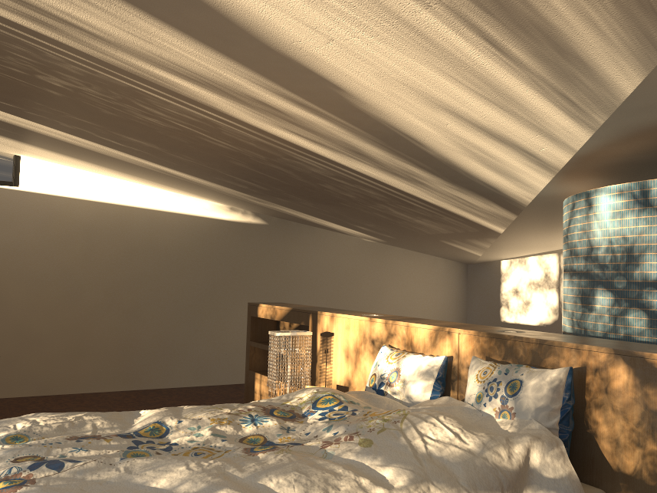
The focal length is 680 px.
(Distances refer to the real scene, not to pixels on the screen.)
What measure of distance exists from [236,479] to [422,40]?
67.4 inches

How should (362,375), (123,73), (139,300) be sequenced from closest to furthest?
1. (123,73)
2. (362,375)
3. (139,300)

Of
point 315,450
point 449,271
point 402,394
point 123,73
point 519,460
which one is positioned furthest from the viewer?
point 449,271

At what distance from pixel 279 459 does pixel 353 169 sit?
117 inches

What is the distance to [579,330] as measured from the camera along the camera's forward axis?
12.2 ft

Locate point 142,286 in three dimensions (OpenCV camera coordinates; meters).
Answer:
(-1.90, 0.41, 7.18)

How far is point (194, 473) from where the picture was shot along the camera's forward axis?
6.82 feet

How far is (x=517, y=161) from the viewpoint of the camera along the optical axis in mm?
3957

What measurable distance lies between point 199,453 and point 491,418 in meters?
1.10

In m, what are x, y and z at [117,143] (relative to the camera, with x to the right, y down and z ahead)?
(-1.64, -0.81, 5.45)

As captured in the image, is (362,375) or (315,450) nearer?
(315,450)

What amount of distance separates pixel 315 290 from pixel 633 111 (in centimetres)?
547

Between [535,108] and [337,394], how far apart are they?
5.28 feet

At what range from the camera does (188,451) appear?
2459 mm

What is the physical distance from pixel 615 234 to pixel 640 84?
3.34ft

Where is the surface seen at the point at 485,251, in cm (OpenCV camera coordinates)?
(182, 6, 773)

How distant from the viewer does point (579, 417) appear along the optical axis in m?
2.55

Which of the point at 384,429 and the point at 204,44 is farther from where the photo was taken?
the point at 204,44

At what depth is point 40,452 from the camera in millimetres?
2364

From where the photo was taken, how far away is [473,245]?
7.43 m

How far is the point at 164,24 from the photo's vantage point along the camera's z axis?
2929mm

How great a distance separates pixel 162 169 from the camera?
616 centimetres

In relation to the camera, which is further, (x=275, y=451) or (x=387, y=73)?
(x=387, y=73)
